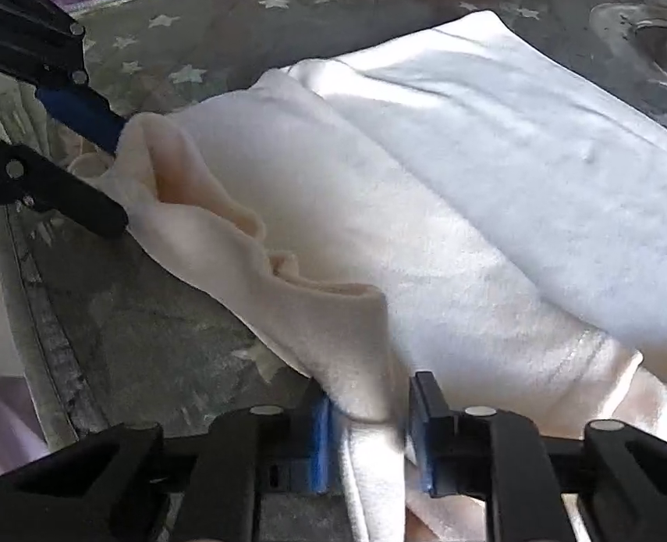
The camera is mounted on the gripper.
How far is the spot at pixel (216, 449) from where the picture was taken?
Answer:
I'd estimate 0.082 m.
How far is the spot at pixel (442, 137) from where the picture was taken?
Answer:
I'd estimate 0.285 m.
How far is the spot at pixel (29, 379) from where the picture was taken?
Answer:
I'd estimate 0.179 m.
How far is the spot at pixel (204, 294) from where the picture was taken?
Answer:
I'd estimate 0.210 m.
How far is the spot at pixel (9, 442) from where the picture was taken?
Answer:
I'd estimate 0.221 m.
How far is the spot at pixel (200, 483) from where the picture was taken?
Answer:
I'd estimate 0.073 m.
